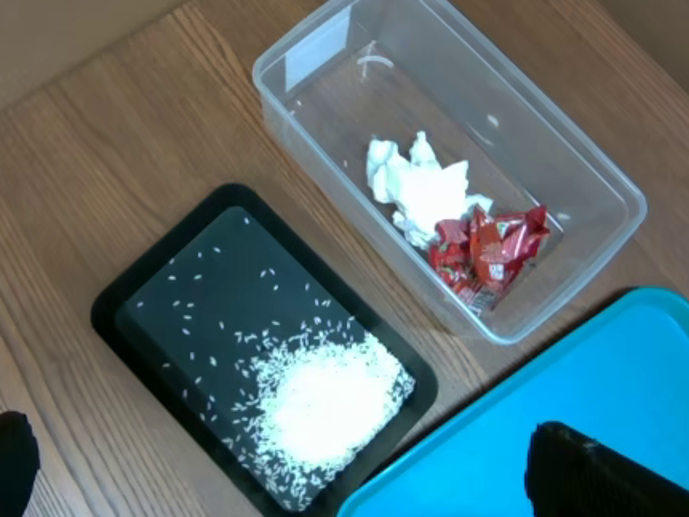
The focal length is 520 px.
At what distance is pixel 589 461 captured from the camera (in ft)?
0.27

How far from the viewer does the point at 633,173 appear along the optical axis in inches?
22.80

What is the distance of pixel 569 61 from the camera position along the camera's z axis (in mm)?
599

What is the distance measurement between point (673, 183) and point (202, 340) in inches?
20.14

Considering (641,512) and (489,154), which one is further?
(489,154)

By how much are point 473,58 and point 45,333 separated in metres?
0.47

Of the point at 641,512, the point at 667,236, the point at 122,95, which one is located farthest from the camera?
the point at 667,236

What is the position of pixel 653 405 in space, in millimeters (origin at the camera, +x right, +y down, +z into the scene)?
(288, 139, 523)

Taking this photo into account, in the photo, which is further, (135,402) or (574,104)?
(574,104)

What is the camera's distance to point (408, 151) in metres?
0.55

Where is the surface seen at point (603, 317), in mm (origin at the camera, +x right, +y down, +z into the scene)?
(246, 57, 528)

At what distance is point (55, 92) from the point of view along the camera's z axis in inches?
19.85

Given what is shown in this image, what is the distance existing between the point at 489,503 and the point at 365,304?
20.8 cm

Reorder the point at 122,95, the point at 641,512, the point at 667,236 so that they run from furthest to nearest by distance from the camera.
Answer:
the point at 667,236 > the point at 122,95 > the point at 641,512

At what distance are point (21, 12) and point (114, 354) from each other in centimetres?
31.4

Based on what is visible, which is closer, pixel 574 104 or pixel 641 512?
pixel 641 512

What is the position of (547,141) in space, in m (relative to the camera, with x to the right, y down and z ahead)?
(0.179, -0.104, 0.486)

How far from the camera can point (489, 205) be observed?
0.51 metres

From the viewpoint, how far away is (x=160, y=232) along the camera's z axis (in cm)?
49.1

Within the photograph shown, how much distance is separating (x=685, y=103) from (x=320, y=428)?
52.5cm

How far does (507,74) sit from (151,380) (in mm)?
420

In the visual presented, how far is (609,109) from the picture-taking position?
1.944ft

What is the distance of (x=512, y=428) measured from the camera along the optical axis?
49.9cm
